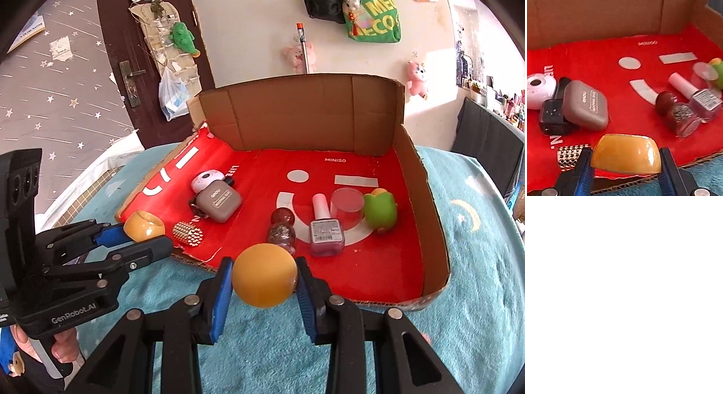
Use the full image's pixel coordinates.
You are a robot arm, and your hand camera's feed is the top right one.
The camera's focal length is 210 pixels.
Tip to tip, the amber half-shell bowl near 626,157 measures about 3.4 centimeters.
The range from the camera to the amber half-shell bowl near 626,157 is 9.5 centimeters.
